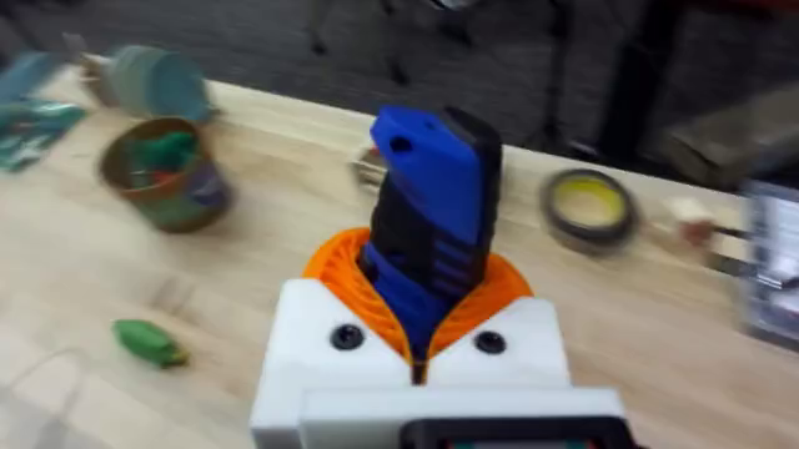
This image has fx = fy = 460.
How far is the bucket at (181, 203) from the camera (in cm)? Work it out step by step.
Physical span ≈ 16.1 cm
Edges: (136, 125), (190, 230)
Apparent span = √((190 − 136)² + (230 − 125)²) = 118 px
Depth = focal length × physical span ÷ apparent span = 460 × 16.1 ÷ 118 = 62.8 cm
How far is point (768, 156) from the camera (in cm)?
162.4
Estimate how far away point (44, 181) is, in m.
0.713
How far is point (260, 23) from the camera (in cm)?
279.0
